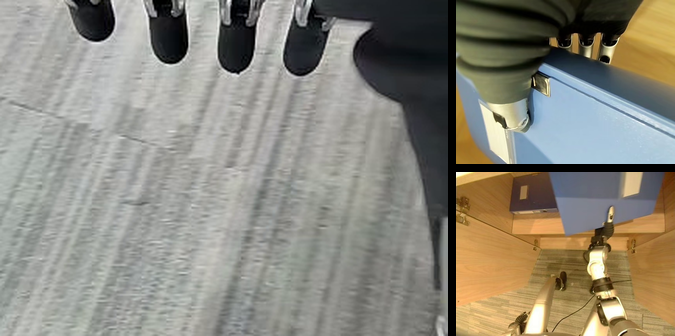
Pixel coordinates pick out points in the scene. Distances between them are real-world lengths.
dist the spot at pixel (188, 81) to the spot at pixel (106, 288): 26.3 cm
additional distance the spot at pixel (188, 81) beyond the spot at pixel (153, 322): 10.0 cm
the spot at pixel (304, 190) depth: 54.2 cm
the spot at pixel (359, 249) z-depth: 51.6 cm
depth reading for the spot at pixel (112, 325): 49.8 cm
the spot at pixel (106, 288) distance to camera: 51.2 cm
